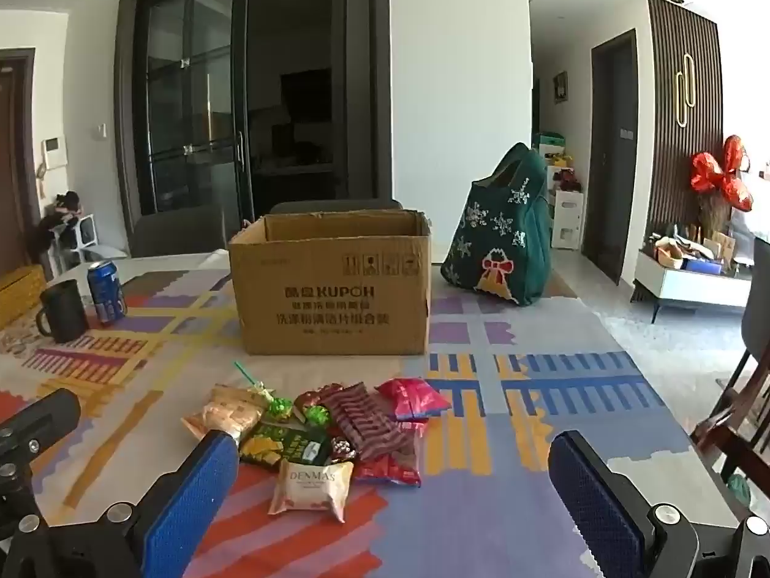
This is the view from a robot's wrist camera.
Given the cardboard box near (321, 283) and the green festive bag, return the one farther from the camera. The green festive bag is the farther one.
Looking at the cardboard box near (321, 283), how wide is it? It measures about 22.8 centimeters.
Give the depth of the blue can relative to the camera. The depth is 52.0 centimeters.
